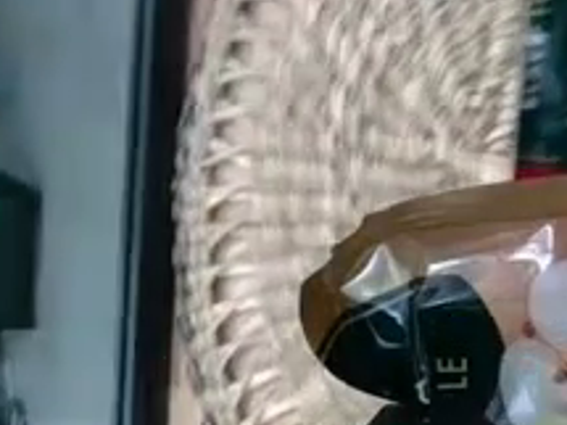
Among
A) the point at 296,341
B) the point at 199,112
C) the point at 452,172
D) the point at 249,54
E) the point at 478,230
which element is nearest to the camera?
the point at 478,230

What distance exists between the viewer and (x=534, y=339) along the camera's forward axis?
10.0 centimetres

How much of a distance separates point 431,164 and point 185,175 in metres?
0.15

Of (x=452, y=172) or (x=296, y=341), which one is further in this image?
(x=296, y=341)

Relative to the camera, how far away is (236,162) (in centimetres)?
35.5

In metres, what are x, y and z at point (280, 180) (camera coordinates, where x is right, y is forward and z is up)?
(0.000, 0.328, 0.011)

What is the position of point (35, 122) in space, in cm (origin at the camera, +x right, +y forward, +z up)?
(-73.1, 264.1, 26.0)

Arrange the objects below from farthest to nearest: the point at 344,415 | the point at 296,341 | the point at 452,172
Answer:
the point at 296,341 → the point at 344,415 → the point at 452,172

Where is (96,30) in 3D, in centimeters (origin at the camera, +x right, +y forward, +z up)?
(-49.0, 236.3, 47.6)

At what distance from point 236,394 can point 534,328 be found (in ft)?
0.83

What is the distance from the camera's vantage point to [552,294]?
99 millimetres

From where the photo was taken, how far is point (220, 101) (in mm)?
367

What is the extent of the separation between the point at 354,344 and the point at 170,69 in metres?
0.31

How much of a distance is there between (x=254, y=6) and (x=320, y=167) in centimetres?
8.2

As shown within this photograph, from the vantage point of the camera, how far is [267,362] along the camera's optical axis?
326 mm

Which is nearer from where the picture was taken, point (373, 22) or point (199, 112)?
point (373, 22)

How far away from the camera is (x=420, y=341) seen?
9.9cm

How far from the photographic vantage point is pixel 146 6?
0.40 m

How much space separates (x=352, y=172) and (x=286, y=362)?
76 millimetres

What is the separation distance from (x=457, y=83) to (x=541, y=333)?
169 millimetres

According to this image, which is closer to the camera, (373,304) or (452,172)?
(373,304)

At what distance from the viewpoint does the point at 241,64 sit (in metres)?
0.36

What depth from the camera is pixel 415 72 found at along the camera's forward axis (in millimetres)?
273
